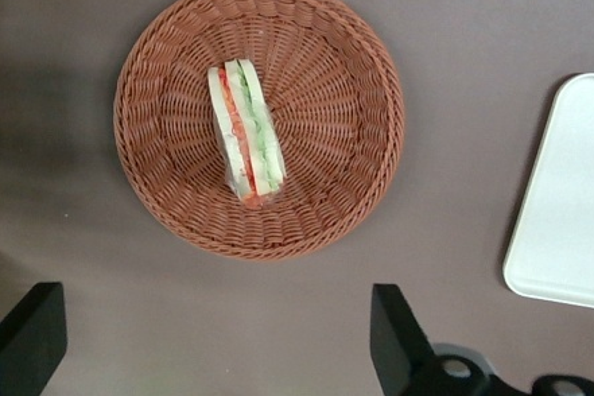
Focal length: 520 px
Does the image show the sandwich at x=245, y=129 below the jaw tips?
no
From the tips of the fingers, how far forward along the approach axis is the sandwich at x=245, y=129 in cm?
33.3 cm
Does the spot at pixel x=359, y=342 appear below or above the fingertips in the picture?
below
